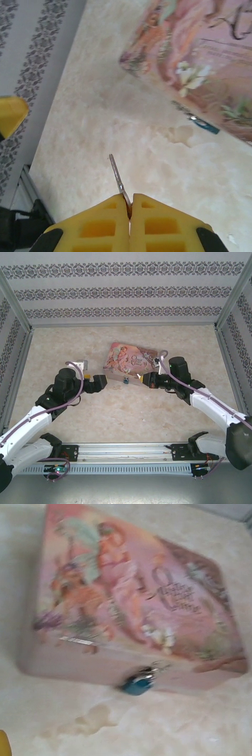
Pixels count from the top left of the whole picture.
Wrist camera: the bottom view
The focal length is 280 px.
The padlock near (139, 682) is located 198 mm from the end effector's fingertips.
